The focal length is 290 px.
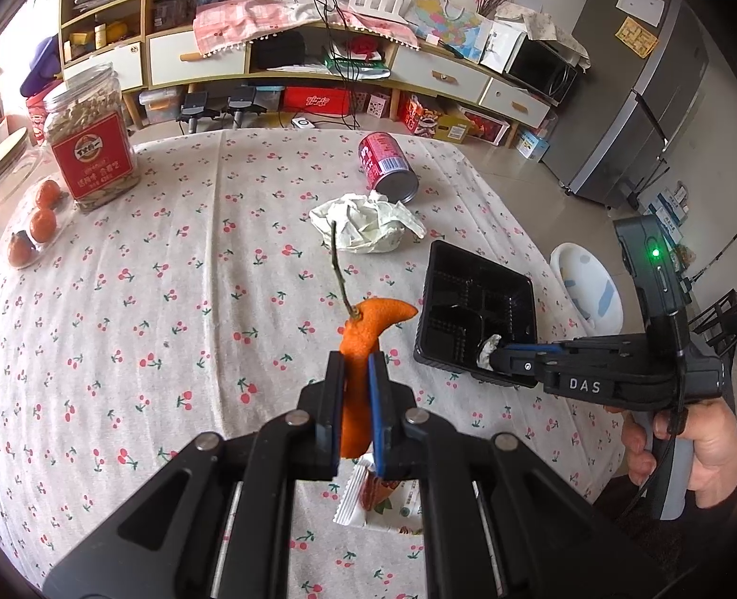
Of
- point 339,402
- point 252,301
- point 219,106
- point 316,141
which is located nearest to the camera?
point 339,402

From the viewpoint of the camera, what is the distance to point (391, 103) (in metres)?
1.054

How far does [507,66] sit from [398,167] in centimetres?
122.7

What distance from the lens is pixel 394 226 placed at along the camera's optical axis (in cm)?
24.1

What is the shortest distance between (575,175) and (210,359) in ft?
6.067

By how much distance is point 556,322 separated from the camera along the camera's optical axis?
293mm

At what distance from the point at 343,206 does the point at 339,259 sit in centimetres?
5.1

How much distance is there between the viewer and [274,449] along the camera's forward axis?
63 mm

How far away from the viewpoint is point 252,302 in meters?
0.213

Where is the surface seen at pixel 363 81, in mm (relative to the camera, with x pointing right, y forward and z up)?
(-8, 884, 828)

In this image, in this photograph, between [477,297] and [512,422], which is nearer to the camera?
[512,422]

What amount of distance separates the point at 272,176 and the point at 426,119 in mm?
1040

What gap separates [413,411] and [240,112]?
42.41 inches

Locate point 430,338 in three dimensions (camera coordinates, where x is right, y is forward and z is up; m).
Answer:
(0.050, 0.234, -0.032)

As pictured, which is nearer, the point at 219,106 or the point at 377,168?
the point at 377,168

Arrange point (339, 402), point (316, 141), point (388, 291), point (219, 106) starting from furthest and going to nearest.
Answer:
point (219, 106) → point (316, 141) → point (388, 291) → point (339, 402)

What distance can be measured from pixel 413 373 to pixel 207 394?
15.0 cm

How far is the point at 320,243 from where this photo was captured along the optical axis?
25.9 centimetres

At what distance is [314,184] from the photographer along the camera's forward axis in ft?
0.980

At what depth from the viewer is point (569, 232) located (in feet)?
3.603

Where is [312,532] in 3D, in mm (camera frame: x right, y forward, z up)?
(-33, 139, -150)

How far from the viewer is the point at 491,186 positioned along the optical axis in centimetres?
105.7

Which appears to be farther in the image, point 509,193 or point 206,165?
point 509,193
